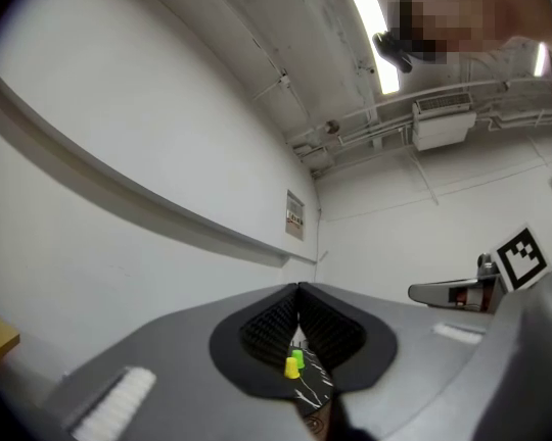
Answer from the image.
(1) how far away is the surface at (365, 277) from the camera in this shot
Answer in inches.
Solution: about 66.6 in
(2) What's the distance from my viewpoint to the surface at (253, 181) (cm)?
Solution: about 131.5 cm
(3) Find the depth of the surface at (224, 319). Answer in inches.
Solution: about 2.6 in
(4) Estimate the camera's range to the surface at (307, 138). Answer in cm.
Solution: about 199.7 cm
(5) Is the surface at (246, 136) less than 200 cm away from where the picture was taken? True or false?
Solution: true
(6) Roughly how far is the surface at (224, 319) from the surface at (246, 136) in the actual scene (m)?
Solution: about 1.543 m
